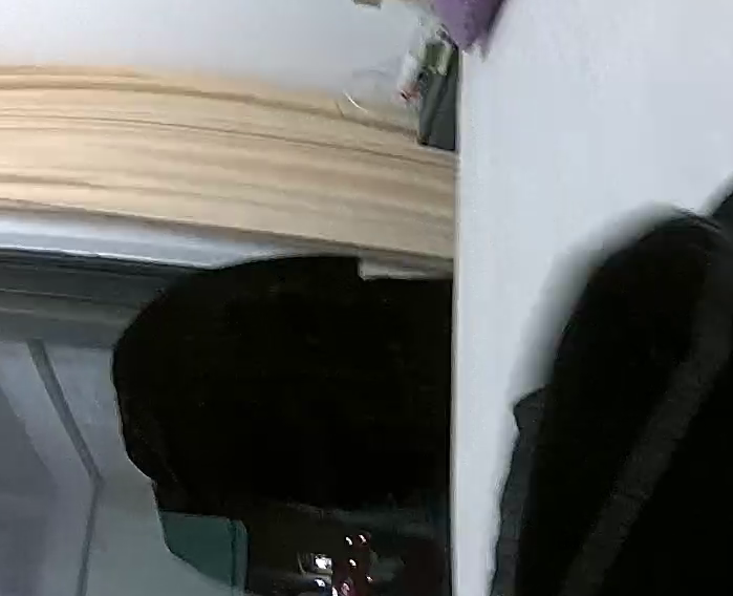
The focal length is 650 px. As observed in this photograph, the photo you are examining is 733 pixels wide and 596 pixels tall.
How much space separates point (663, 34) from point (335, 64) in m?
2.019

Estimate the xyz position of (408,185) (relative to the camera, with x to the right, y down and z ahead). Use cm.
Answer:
(12.4, -36.6, 211.1)

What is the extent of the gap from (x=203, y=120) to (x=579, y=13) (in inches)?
71.85

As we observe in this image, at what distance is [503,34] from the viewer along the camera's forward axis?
2.390 ft

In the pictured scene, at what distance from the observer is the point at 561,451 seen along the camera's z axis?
15.6 centimetres

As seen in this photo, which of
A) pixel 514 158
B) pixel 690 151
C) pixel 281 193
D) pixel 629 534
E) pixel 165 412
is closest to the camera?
pixel 629 534

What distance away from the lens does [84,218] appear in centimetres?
185.8

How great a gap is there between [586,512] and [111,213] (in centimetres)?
191.9

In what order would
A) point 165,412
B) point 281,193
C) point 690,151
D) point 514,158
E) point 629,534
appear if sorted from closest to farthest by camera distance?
point 629,534, point 690,151, point 514,158, point 165,412, point 281,193

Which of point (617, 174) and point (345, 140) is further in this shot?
point (345, 140)

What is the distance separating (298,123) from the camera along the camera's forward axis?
84.85 inches

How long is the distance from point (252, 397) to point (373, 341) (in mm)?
275

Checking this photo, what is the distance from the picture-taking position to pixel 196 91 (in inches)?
84.71

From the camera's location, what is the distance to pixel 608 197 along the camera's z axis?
0.325m

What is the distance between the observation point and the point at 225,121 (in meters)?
2.103

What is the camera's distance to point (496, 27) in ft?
2.650

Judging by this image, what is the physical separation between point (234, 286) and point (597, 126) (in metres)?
1.093

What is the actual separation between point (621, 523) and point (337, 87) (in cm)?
228.3

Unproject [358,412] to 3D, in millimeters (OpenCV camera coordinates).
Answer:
(-19, 229, 1309)

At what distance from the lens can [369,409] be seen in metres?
1.312

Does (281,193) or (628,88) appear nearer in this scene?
(628,88)

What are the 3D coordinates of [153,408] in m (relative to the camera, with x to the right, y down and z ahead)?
(-0.434, 0.199, 1.253)

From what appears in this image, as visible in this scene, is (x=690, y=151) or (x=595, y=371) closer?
(x=595, y=371)
